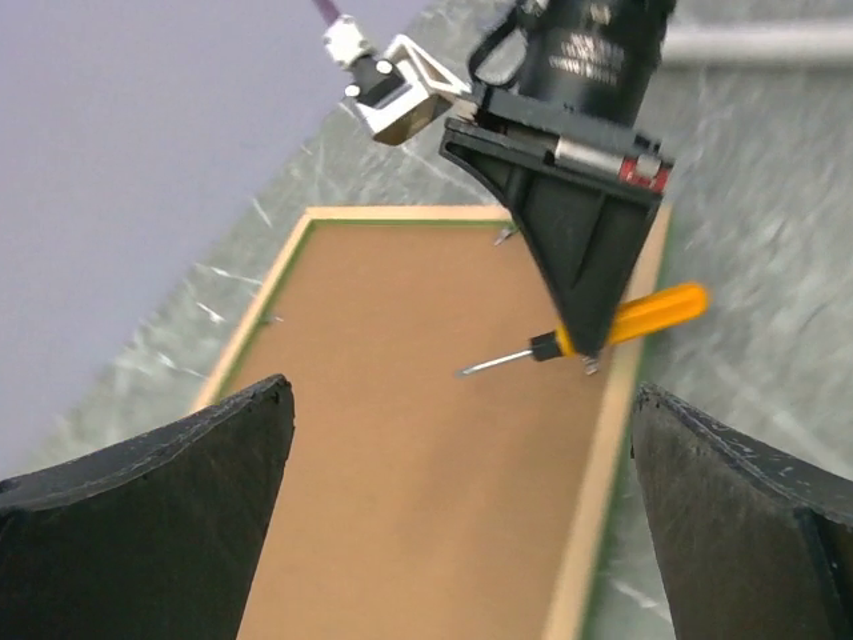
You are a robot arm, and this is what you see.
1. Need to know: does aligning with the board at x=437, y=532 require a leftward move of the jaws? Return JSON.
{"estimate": true}
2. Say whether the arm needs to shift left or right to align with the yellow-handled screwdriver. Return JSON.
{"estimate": "right"}
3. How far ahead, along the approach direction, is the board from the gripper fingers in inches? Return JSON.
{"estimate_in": 1.5}
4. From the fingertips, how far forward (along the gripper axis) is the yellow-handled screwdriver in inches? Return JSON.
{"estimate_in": 3.9}
